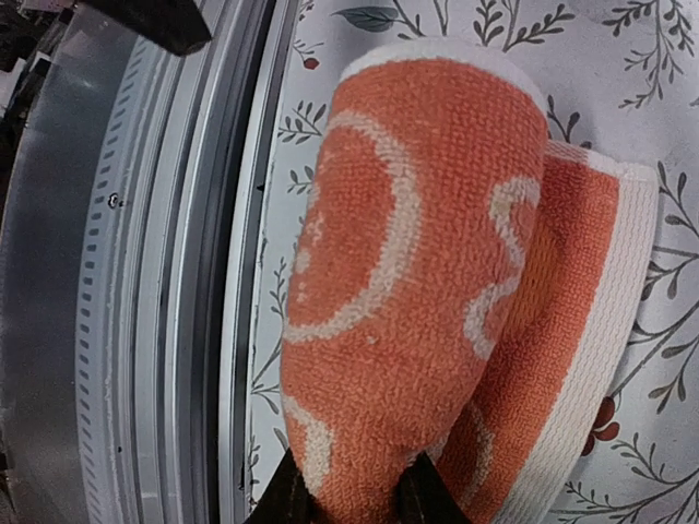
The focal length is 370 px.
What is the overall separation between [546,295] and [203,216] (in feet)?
0.499

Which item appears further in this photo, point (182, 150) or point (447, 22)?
point (182, 150)

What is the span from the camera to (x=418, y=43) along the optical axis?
0.066 m

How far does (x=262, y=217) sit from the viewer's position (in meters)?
0.145

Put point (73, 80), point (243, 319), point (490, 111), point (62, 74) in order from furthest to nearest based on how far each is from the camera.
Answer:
point (62, 74) → point (73, 80) → point (243, 319) → point (490, 111)

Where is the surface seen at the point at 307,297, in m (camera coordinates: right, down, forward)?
(-0.009, 0.008, 0.077)

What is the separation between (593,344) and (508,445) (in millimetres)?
34

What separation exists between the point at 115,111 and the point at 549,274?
29.2 centimetres

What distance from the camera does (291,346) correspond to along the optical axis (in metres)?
0.078

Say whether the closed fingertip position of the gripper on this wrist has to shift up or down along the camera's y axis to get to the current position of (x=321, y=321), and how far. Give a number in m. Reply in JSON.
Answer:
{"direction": "up", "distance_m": 0.040}

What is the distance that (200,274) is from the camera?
171mm

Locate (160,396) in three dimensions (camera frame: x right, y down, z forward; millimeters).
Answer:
(-97, 70, 164)

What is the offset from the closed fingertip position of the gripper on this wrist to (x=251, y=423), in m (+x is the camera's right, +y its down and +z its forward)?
(-0.041, 0.013, 0.042)

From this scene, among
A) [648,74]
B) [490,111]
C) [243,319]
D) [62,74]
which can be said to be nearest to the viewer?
[490,111]

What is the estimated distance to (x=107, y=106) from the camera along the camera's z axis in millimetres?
237

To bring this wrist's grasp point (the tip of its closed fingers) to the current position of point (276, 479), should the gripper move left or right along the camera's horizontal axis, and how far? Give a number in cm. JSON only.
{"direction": "left", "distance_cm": 1.7}

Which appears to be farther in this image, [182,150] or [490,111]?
[182,150]

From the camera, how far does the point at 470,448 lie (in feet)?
0.281

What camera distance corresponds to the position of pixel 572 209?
8.5 cm

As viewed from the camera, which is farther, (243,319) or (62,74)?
(62,74)

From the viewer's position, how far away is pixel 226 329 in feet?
0.559

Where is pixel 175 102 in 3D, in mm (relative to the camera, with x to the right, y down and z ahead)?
(-103, -92, 188)

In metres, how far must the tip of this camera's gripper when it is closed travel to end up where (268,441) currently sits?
0.054

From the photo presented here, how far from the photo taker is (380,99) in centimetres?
6.8

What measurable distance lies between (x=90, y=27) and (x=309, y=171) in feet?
1.528

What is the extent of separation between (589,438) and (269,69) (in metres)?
0.216

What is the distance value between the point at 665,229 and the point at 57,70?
0.660m
